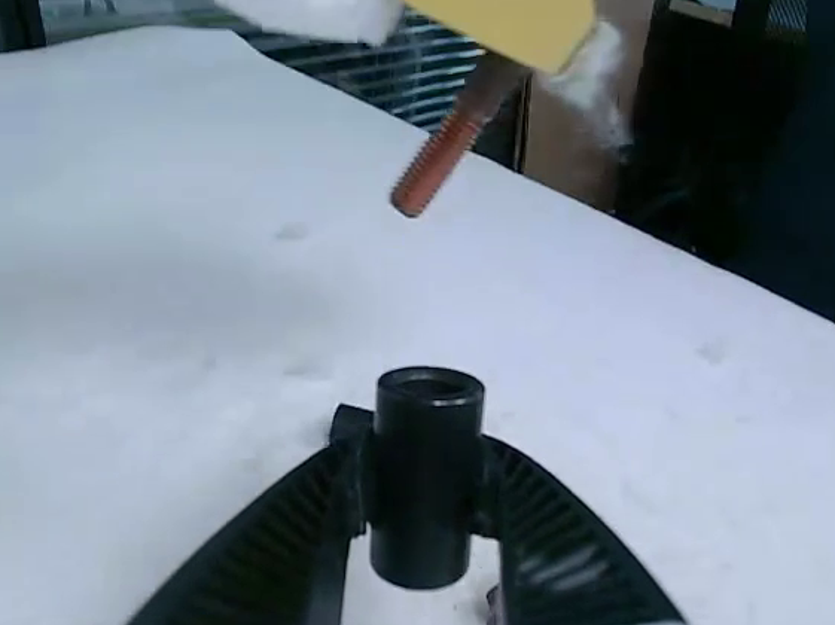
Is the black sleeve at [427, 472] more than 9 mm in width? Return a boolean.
True
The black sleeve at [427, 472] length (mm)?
42 mm end to end.
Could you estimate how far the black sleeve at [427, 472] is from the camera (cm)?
Looks like 12.1 cm.
